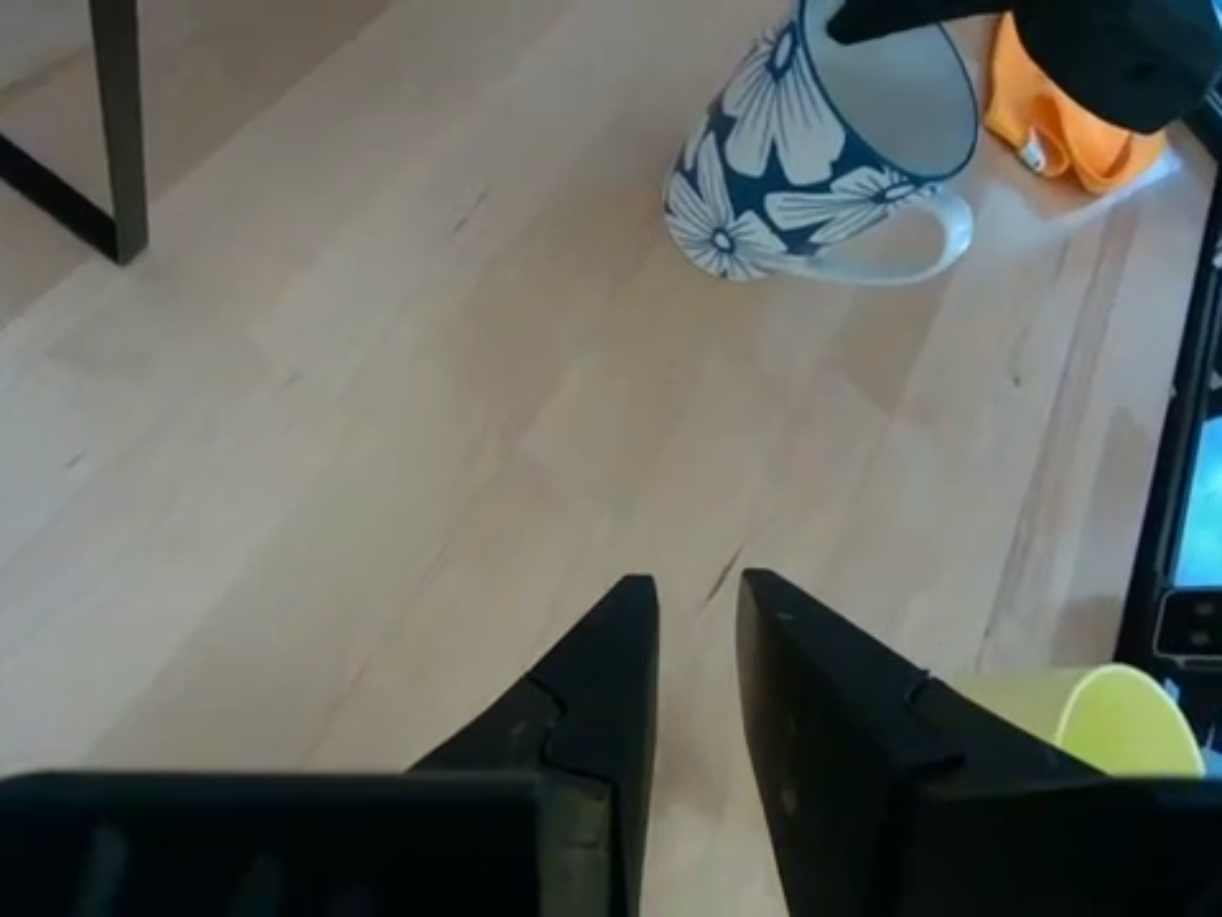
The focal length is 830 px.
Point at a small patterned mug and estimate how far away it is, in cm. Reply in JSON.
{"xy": [836, 136], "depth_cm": 27.3}
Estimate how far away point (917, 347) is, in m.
0.420
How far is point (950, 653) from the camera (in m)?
0.382
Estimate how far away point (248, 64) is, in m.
0.289
